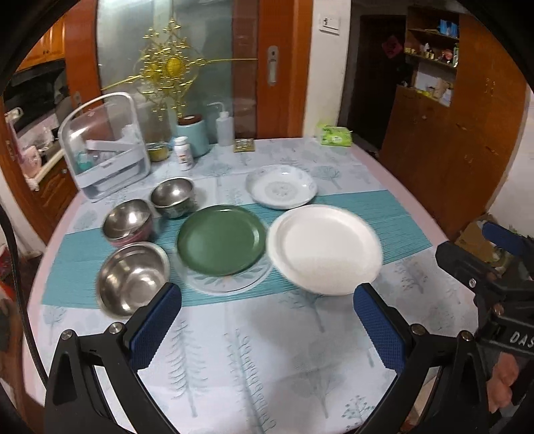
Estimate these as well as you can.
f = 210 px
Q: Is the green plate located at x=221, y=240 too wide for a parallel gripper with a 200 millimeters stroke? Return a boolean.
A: False
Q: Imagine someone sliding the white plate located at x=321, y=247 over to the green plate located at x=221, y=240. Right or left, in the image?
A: Left.
